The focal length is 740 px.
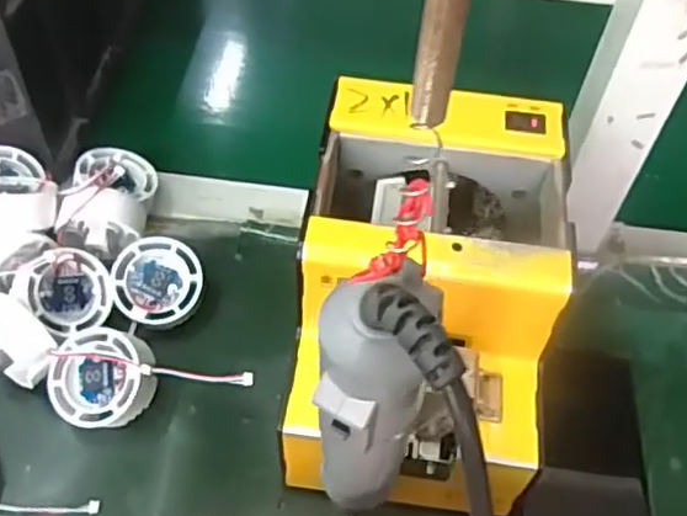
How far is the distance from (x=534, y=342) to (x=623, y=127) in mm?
146

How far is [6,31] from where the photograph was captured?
0.435 metres

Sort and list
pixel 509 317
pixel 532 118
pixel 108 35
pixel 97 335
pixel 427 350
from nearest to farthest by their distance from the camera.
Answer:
pixel 427 350 → pixel 509 317 → pixel 532 118 → pixel 97 335 → pixel 108 35

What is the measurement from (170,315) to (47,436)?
0.095 meters

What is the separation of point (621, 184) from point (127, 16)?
1.426 ft

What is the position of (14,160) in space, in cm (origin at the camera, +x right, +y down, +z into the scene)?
(-22.4, -6.6, 50.8)

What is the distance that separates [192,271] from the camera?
18.26 inches

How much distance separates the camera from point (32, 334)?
423 millimetres

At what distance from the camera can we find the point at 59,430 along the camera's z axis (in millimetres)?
427

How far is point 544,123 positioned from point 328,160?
0.377ft

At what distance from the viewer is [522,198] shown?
0.402 m

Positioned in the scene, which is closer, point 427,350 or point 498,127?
point 427,350

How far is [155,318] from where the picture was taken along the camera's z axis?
0.451 metres

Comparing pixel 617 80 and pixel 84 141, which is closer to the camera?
pixel 617 80

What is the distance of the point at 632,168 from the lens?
439 mm

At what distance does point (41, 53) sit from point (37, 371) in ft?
0.681

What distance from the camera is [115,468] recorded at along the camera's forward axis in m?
0.413

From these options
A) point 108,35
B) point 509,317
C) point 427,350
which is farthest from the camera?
point 108,35

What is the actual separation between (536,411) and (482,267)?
0.276ft

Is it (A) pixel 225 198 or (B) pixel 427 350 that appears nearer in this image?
(B) pixel 427 350

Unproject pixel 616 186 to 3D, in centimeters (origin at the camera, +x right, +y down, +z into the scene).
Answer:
(16.8, -4.4, 45.3)

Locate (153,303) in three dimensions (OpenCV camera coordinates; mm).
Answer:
(-116, 28, 456)

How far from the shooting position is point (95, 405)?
416 millimetres
